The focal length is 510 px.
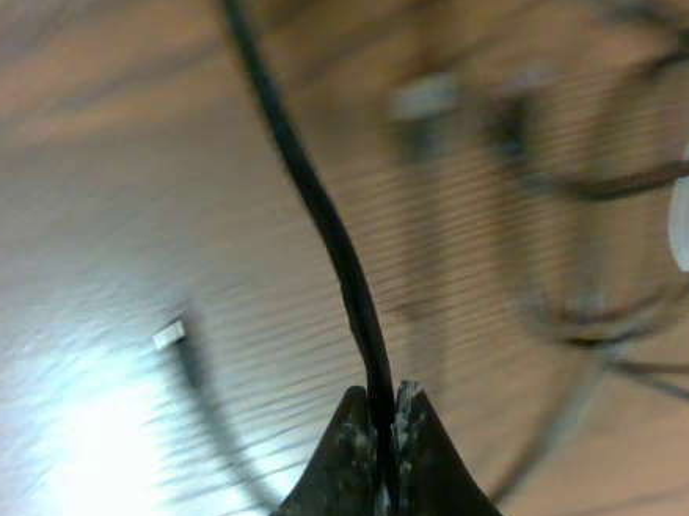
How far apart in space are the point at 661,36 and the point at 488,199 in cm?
11.0

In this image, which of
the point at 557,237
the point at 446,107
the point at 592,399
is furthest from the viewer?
the point at 592,399

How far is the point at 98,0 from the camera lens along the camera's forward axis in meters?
0.175

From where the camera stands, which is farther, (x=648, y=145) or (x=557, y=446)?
(x=557, y=446)

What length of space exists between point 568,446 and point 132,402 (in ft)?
0.682

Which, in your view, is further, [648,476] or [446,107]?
[648,476]

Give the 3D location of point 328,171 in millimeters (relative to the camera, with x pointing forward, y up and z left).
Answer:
(202, 34, 6)

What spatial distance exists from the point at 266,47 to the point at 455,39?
7.6cm

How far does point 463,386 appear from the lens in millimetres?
234

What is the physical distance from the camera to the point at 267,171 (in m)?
0.197

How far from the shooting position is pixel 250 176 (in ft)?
0.643

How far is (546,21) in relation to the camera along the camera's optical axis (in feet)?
0.682

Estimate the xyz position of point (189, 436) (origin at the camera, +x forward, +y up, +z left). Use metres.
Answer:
(0.211, -0.073, 0.063)

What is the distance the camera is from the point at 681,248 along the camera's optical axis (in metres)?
0.246

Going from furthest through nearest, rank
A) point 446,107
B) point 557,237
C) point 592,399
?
1. point 592,399
2. point 557,237
3. point 446,107

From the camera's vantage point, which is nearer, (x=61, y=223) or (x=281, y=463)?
(x=61, y=223)

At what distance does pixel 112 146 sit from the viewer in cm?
18.4

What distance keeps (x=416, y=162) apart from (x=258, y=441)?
135mm

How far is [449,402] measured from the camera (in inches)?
9.22

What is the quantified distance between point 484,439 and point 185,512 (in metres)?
0.137

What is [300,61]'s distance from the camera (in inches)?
7.53

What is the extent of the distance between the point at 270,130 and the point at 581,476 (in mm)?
232

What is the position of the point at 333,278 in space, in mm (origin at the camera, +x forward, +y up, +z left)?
(211, -8, 4)
